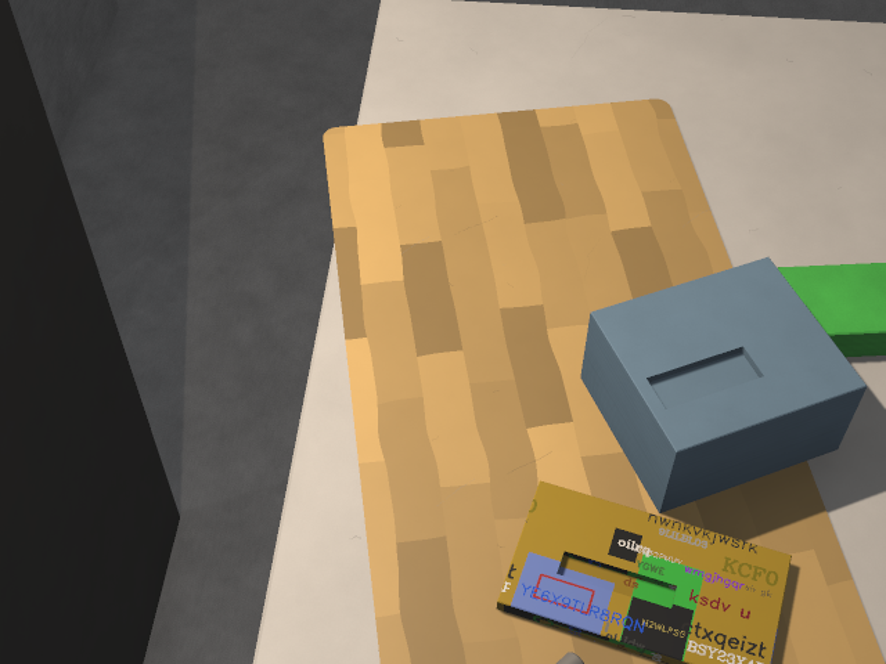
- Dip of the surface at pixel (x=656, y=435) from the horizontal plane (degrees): 89°
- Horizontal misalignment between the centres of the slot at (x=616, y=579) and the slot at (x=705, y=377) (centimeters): 10 cm
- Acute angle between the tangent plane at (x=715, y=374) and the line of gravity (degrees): 90°
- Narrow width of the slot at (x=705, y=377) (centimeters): 2 cm
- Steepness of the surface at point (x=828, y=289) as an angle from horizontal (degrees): 0°
